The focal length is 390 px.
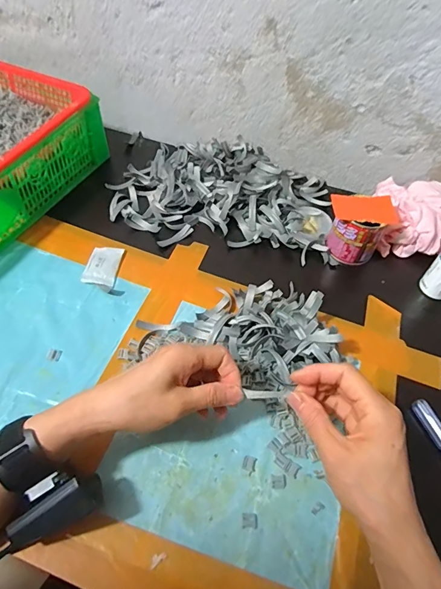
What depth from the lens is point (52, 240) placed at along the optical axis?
1.730ft

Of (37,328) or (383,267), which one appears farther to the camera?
(383,267)

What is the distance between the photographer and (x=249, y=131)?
624 mm

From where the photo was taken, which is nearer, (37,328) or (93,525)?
(93,525)

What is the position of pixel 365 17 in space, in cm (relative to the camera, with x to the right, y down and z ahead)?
(17.6, -33.4, 46.7)

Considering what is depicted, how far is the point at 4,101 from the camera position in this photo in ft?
1.927

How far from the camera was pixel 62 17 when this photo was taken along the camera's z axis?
1.951 ft

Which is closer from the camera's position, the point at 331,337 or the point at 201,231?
the point at 331,337

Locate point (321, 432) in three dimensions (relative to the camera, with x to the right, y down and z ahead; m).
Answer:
(0.077, 0.106, 0.297)

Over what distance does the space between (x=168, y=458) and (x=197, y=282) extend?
0.221 m

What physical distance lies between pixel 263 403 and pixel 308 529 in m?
0.117

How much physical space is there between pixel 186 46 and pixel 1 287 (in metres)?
0.424

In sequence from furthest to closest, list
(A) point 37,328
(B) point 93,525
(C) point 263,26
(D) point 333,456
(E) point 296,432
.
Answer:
(C) point 263,26 > (A) point 37,328 > (E) point 296,432 > (B) point 93,525 > (D) point 333,456

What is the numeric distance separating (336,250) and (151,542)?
0.407m

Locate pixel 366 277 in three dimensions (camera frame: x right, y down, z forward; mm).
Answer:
(213, -25, 562)

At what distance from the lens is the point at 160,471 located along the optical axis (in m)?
0.358

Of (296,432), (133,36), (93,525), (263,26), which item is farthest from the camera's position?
(133,36)

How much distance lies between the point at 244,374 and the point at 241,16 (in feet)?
1.513

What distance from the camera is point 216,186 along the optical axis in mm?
580

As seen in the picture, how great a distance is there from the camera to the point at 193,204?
0.575 metres

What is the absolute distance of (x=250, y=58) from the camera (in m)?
0.544

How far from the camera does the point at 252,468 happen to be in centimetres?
36.6

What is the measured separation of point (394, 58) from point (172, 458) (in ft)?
1.767
